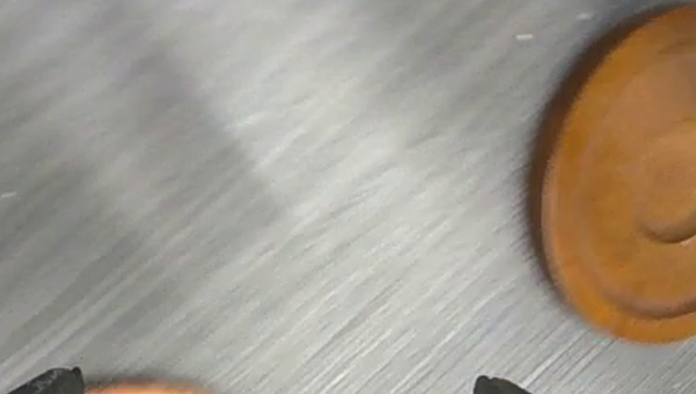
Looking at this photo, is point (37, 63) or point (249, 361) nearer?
point (37, 63)

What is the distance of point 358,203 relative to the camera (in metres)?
0.229

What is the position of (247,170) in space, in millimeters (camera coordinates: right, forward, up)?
(-27, 214, 7)

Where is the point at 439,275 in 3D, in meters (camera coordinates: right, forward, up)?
(0.027, 0.245, -0.024)

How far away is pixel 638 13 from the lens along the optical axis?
256 mm

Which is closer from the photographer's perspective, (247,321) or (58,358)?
(58,358)

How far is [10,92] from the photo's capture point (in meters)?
0.187

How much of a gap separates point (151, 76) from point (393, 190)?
0.248 ft

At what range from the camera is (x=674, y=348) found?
0.291m

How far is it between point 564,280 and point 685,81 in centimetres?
7.2

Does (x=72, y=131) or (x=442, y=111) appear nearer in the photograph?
(x=72, y=131)

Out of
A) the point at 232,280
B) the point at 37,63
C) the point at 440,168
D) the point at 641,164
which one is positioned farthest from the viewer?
the point at 641,164

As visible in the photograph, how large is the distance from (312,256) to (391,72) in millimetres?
55

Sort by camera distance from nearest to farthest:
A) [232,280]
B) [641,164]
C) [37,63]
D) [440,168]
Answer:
1. [37,63]
2. [232,280]
3. [440,168]
4. [641,164]

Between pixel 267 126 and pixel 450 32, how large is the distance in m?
0.059

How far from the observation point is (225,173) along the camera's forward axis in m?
0.212

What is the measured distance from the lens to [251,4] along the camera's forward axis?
0.679 feet

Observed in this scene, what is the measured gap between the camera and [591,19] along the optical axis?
9.83 inches

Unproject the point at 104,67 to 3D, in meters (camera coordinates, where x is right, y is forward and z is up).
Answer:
(-0.060, 0.195, 0.031)

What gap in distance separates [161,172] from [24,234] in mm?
38

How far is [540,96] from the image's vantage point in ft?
0.811

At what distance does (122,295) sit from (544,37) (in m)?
0.142

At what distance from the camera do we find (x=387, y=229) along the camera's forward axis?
9.24 inches
